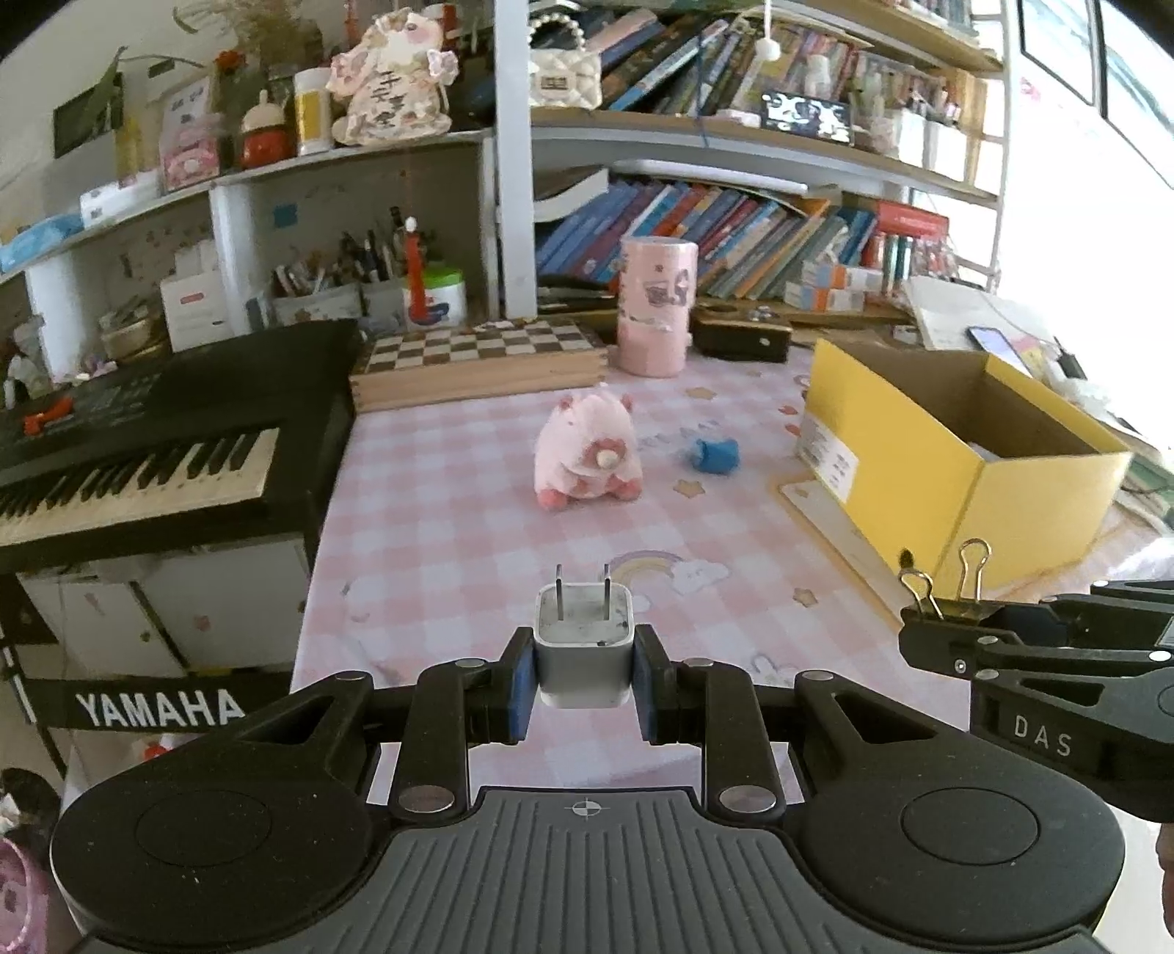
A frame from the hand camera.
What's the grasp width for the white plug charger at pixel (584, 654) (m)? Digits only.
0.024
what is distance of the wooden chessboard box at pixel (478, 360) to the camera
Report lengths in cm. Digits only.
56.9
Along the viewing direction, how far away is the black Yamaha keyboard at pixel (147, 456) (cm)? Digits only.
46.7
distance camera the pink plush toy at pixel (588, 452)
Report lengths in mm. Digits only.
366
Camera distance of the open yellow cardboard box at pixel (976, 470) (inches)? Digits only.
10.4
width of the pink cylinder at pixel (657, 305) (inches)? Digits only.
3.4
